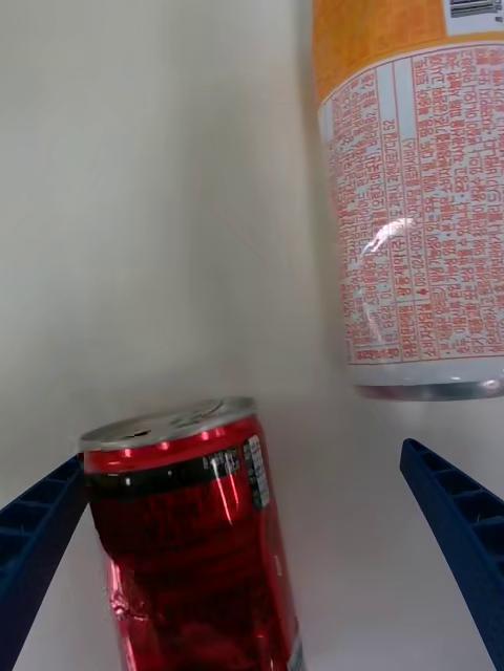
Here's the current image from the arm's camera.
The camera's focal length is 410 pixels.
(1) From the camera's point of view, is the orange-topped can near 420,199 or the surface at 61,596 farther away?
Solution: the surface at 61,596
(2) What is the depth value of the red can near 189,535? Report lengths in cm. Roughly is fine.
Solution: about 10 centimeters
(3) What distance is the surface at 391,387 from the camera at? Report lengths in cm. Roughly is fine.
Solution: about 11 centimeters
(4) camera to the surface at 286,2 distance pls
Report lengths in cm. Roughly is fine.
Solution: about 15 centimeters
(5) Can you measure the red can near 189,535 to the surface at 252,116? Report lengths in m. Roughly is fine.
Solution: about 0.14 meters
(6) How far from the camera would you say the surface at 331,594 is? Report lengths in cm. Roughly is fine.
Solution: about 15 centimeters
